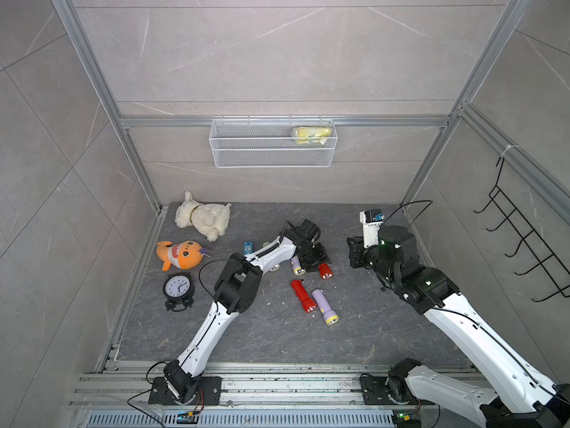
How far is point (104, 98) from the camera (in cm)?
85.6
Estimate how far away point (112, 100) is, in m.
0.873
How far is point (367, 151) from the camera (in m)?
1.058
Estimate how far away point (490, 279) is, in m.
0.800
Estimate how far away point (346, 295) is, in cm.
94.6
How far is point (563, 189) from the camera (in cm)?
59.9
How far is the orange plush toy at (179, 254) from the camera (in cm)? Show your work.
Edge pixels: (179, 241), (179, 268)
True size ≈ 10.3 cm
Apparent size = 268 - 241 = 27 px
Focal length ≈ 260 px
Distance = focal length · true size / apparent size = 260 · 10.3 / 27 = 99.2 cm
